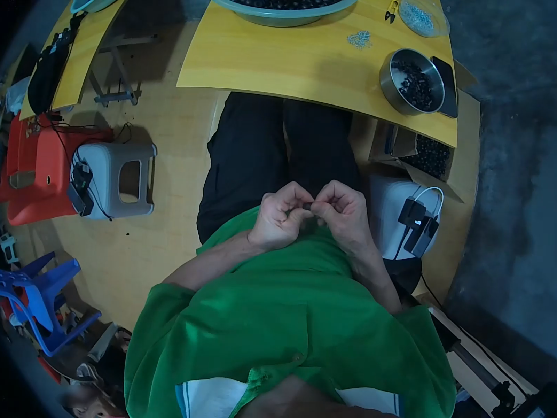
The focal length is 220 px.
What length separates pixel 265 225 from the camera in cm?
28.6

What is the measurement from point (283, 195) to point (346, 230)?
3.65 inches

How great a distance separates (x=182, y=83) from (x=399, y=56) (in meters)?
0.427

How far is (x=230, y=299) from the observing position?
21.7cm

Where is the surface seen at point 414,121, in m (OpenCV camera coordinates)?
(0.263, -0.171, 0.332)

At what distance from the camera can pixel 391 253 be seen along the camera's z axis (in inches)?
23.30

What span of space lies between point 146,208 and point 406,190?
965 millimetres

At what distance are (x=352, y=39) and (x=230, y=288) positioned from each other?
1.519ft

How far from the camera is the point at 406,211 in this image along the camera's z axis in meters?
0.546

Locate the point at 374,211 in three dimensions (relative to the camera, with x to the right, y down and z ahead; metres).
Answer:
(0.292, 0.011, 0.610)

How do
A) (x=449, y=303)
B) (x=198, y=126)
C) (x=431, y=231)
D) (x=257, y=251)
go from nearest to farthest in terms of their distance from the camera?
(x=257, y=251), (x=431, y=231), (x=198, y=126), (x=449, y=303)

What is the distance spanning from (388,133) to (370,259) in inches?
22.88

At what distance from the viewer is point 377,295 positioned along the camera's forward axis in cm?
29.2

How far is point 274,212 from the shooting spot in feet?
0.913

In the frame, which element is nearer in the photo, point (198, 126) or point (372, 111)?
point (372, 111)

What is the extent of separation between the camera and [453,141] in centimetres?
34.0

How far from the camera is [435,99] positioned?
291 millimetres

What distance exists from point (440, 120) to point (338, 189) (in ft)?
1.034

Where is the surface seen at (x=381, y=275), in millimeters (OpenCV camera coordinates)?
(157, 105, 294)

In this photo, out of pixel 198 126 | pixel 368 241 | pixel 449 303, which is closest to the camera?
pixel 368 241

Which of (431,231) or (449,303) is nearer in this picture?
(431,231)

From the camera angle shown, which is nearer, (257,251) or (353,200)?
(353,200)

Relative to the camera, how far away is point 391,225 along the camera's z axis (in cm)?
57.3
